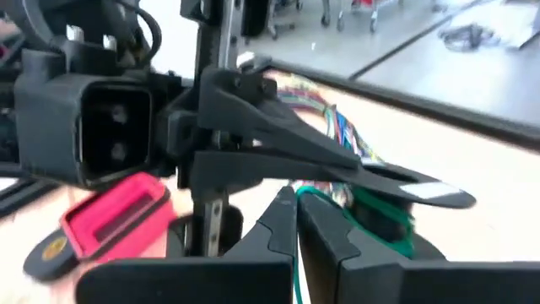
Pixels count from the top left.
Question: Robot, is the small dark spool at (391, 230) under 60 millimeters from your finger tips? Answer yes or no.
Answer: yes

